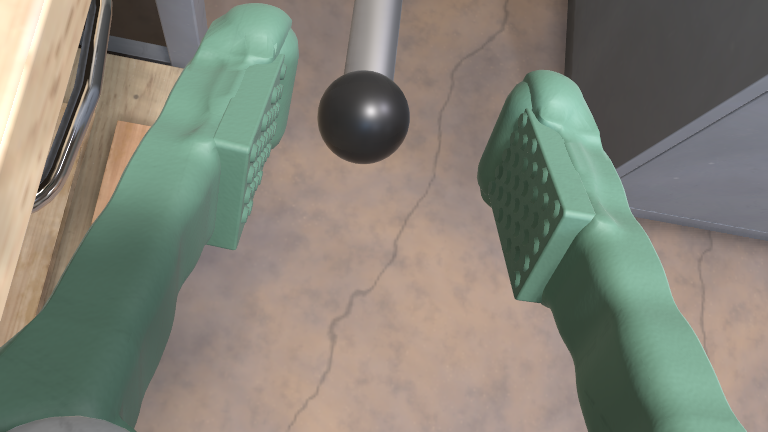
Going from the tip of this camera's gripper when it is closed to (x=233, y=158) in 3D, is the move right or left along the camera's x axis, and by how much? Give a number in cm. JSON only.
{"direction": "left", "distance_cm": 2.4}

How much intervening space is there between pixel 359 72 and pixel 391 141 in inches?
0.67

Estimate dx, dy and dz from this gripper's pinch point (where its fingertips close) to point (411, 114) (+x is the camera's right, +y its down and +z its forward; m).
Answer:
(0.048, -0.163, 1.076)

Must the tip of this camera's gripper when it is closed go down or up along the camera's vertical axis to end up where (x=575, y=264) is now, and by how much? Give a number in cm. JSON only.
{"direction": "down", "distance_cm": 3.0}

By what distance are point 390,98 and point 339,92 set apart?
0.011 metres

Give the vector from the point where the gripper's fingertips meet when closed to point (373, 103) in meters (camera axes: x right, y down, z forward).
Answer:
(-0.004, -0.003, 0.010)

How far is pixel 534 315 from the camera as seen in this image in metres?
1.156

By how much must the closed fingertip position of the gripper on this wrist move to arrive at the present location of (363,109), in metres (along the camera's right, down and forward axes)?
(-0.006, -0.001, 0.009)

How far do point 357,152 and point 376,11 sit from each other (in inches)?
1.44

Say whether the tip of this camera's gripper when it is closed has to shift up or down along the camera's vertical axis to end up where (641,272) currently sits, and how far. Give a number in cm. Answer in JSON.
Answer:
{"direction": "down", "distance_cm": 3.0}

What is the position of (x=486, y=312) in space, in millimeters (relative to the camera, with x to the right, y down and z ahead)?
(176, 166, 1141)

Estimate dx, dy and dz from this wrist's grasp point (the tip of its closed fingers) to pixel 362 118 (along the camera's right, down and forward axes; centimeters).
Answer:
(-0.7, 0.1, 0.9)

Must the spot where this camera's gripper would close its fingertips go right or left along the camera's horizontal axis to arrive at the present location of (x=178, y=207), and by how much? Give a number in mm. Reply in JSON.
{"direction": "left", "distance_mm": 29}

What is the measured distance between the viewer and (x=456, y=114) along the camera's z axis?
1227 mm

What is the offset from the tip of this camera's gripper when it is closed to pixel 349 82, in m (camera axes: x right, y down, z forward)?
(-0.010, -0.008, 0.012)

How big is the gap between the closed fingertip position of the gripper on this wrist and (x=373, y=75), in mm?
17

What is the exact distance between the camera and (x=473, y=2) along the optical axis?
129.7 centimetres

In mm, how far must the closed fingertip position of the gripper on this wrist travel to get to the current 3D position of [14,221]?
138

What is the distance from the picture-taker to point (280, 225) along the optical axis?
111.3cm

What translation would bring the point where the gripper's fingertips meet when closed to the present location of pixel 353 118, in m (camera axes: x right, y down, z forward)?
(-0.009, 0.001, 0.010)
